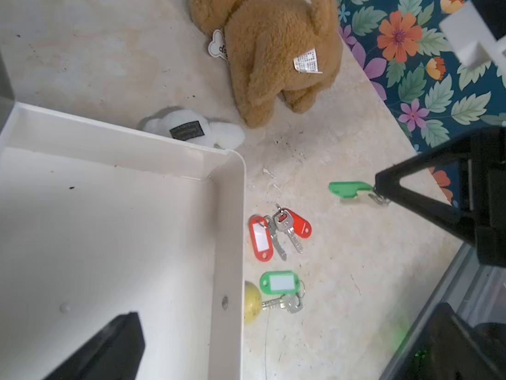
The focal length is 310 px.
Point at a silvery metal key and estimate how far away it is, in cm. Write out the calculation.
Position in the image: (283, 220)
Opposite edges: (278, 210), (299, 252)
Apparent size = √((299 − 278)² + (252 − 210)²) = 47 px
Actual size ≈ 5.5 cm
Distance = focal length × actual size ÷ apparent size = 310 × 5.5 ÷ 47 = 36.3 cm
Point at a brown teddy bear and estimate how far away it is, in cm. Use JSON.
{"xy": [271, 25], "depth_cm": 34.6}
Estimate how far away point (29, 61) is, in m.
0.314
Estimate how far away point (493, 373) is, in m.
0.073
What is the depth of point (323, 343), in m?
0.349
